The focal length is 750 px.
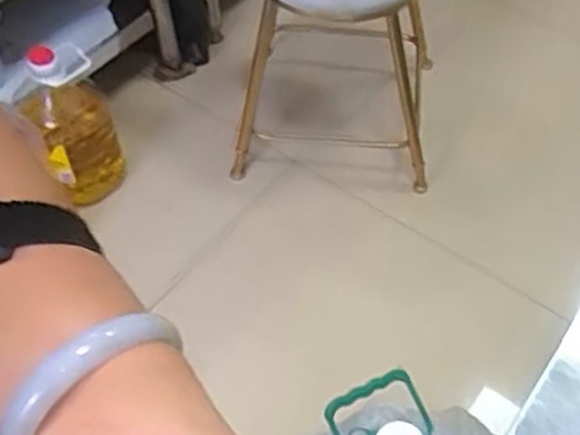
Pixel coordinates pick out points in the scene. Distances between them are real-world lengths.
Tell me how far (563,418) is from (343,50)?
154.7 cm

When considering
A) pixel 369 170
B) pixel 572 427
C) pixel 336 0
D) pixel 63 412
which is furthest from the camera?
pixel 369 170

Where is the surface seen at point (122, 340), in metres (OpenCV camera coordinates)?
(-0.055, 0.041, 0.262)

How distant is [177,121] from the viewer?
195.5 centimetres

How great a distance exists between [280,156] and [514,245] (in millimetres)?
735

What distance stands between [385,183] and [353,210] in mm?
109

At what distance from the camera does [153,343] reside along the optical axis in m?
0.264

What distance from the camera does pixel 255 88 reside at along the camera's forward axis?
6.112ft

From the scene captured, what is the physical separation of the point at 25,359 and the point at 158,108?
1.755 m

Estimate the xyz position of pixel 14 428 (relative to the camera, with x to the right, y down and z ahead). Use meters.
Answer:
(-0.090, 0.070, 0.265)

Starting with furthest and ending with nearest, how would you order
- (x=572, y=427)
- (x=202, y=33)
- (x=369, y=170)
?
(x=202, y=33), (x=369, y=170), (x=572, y=427)

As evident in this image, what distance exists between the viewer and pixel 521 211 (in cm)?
210.8

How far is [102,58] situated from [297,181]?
0.524 meters

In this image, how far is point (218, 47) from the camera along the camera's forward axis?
2103 mm

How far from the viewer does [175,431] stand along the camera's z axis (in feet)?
0.773

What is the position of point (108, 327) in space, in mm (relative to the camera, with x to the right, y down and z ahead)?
(-60, 37, 263)

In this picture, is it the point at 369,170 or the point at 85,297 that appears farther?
the point at 369,170

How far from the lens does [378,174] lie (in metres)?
1.745

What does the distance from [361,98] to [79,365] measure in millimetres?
1758

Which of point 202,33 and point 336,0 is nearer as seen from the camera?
point 336,0

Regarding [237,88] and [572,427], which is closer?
[572,427]

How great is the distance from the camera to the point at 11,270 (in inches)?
10.76

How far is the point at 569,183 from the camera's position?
211.8cm
